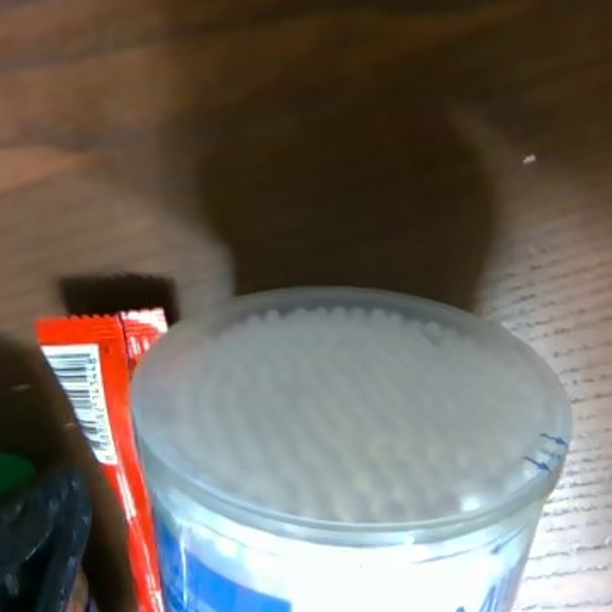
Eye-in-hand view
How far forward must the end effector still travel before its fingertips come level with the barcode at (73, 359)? 49 mm
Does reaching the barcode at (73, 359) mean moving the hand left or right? left
